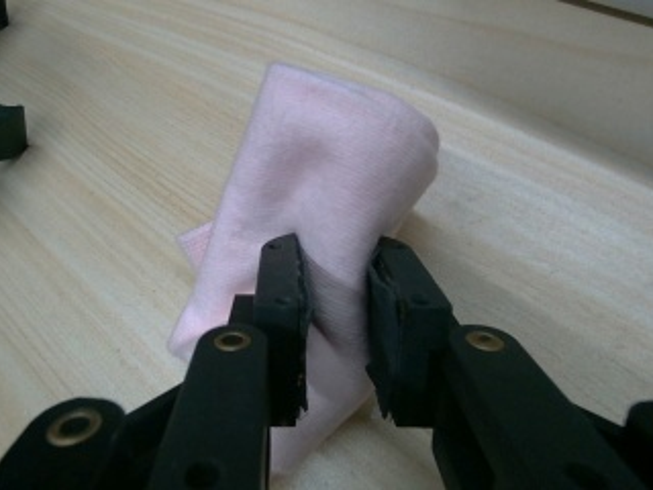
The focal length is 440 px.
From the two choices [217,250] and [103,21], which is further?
[103,21]

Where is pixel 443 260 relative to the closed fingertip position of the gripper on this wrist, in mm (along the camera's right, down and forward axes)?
(32, -4, 11)

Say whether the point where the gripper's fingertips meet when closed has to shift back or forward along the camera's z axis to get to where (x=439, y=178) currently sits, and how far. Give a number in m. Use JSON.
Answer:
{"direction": "forward", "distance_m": 0.019}

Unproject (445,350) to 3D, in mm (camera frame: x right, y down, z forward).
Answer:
(19, 17, 71)

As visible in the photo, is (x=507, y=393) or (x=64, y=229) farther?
(x=64, y=229)

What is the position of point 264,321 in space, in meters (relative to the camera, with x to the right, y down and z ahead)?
(-0.010, 0.012, 0.071)

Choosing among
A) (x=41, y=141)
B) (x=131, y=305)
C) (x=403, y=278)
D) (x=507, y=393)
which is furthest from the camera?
(x=41, y=141)

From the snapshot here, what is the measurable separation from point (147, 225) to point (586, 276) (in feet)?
0.437

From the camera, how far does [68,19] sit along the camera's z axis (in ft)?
0.652

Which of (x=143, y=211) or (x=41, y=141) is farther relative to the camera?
(x=41, y=141)

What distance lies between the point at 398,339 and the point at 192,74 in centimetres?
14.0

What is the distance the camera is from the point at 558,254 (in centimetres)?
11.8

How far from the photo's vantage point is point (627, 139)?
122 millimetres

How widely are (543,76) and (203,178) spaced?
0.363ft

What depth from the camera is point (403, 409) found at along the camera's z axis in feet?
0.250

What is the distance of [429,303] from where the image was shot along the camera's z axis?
0.239 feet

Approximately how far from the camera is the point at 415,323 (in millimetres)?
72

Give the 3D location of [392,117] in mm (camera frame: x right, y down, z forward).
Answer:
(12, -23, 80)

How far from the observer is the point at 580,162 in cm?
12.3

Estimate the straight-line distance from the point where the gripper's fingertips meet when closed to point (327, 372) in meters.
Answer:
0.027

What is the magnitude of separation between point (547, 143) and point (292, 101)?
0.266ft

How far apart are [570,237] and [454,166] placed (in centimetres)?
3.6

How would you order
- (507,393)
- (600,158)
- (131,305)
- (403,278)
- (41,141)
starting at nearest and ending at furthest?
(507,393), (403,278), (600,158), (131,305), (41,141)

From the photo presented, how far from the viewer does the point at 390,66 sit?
0.147 m

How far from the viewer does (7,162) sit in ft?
0.585

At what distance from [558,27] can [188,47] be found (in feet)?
0.425

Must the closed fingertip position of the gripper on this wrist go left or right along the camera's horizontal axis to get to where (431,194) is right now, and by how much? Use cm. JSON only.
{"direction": "right", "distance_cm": 3.0}
